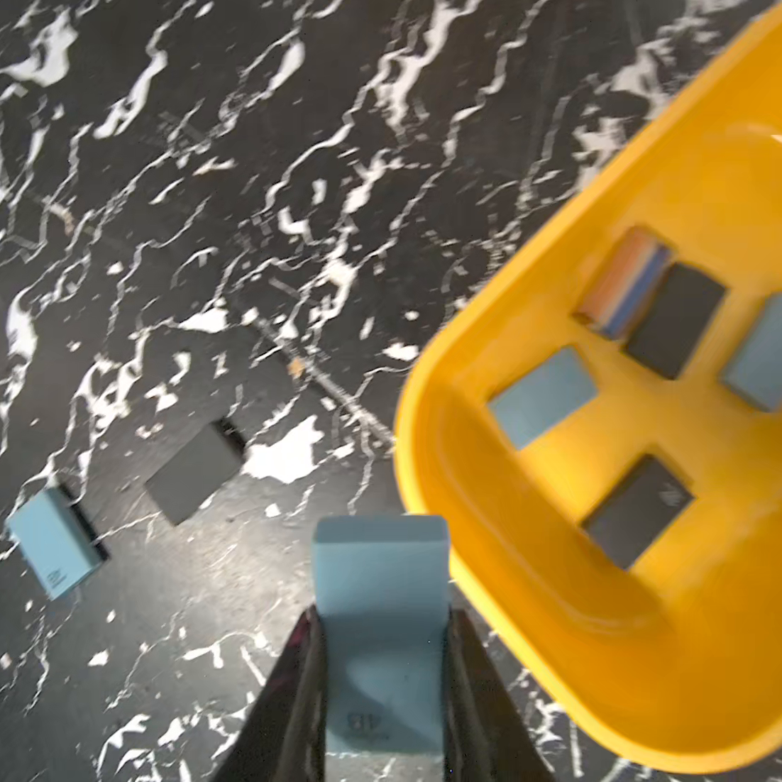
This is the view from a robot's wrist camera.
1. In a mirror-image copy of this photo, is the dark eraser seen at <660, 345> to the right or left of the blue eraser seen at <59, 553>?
left
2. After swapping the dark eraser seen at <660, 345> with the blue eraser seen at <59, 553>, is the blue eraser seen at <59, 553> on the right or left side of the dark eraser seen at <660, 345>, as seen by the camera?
right
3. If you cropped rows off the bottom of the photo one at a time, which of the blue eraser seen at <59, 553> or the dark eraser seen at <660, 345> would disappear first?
the blue eraser
